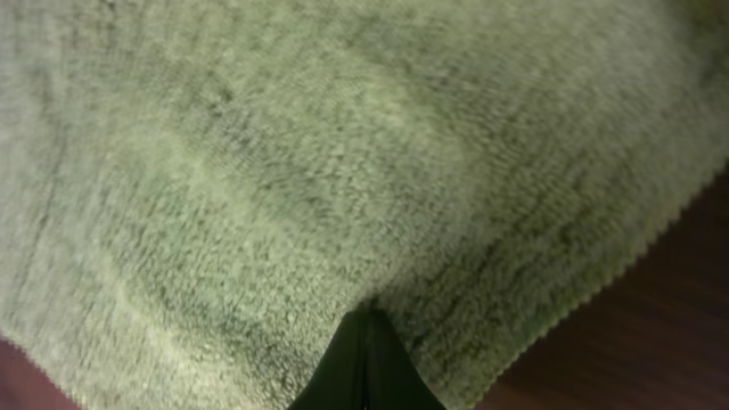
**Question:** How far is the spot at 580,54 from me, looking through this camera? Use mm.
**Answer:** approximately 70 mm

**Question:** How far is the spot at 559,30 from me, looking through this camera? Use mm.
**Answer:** approximately 71 mm

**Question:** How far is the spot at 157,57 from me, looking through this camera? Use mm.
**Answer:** approximately 99 mm

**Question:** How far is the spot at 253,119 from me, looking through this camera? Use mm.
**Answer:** approximately 94 mm

